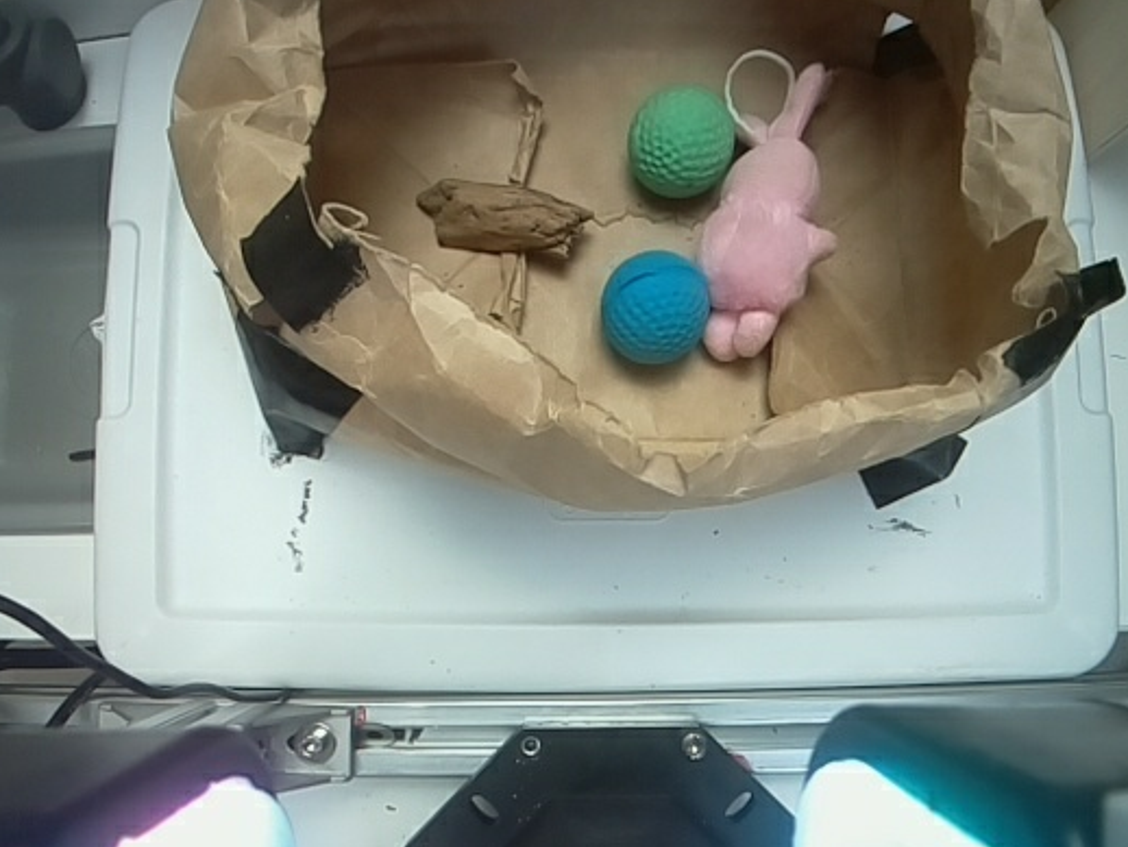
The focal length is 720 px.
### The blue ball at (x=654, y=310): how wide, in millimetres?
39 mm.

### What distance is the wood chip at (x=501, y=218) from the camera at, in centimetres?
28 cm.

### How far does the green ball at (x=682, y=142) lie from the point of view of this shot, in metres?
0.26 m.

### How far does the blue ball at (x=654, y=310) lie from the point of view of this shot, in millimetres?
257 mm.

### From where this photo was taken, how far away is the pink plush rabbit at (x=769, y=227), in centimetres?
25 cm.

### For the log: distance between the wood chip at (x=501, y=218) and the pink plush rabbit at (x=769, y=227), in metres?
0.10 m.

